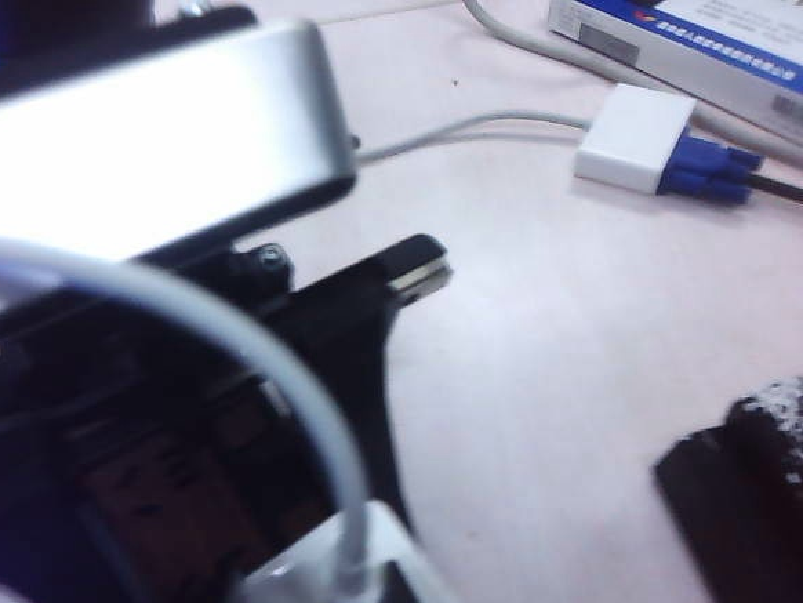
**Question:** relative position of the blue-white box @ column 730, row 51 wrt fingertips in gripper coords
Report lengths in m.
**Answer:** 0.185 metres to the right, 0.035 metres up, 0.284 metres forward.

